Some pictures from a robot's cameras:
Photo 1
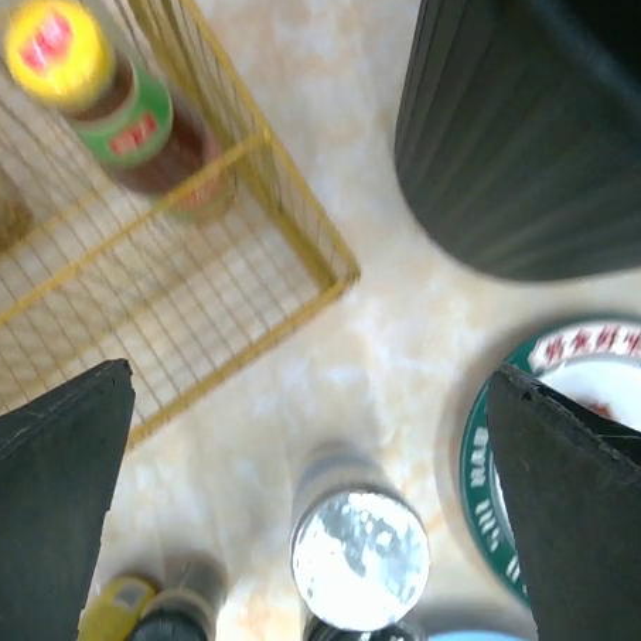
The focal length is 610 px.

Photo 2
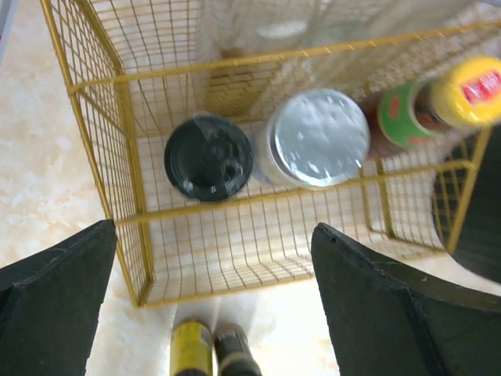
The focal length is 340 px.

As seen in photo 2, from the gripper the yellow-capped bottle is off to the right.
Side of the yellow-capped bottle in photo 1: left.
